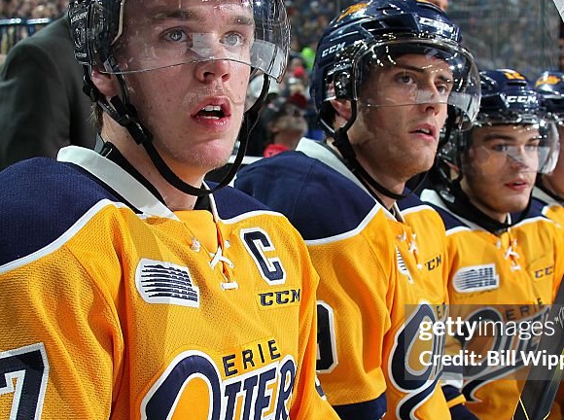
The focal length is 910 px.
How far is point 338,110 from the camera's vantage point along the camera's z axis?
1.96 meters

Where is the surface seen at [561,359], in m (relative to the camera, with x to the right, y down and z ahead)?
(0.35, 0.19, 1.13)

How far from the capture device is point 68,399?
0.96 m

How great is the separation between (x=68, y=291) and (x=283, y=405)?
0.40m

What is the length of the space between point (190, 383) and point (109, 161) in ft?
1.02

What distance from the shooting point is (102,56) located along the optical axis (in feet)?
4.23

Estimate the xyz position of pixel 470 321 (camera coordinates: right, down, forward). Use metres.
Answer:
(0.45, 0.27, 2.18)

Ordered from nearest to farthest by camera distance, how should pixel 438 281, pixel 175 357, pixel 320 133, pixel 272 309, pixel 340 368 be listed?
pixel 175 357 < pixel 272 309 < pixel 340 368 < pixel 438 281 < pixel 320 133

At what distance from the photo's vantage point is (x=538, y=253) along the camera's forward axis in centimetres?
244

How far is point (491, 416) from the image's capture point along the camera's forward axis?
2197mm

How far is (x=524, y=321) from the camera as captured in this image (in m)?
2.27

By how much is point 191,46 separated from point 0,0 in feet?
6.25

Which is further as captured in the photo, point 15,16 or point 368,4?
point 15,16

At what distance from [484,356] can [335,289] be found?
705 millimetres

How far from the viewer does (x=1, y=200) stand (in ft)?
3.34

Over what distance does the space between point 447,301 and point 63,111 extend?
1.03 metres

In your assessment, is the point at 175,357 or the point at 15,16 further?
the point at 15,16

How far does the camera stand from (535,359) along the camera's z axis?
1282mm

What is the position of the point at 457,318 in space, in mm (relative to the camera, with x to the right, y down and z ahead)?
(421, 260, 2168)

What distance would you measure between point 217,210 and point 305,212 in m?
0.40

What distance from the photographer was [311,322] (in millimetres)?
1389

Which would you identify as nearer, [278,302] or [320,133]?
[278,302]

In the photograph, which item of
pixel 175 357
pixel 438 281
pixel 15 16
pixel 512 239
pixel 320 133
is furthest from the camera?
pixel 320 133
